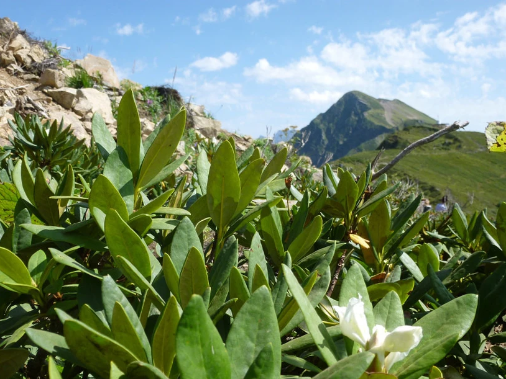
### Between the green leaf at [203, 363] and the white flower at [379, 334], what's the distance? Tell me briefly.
Just about 14.6 centimeters.

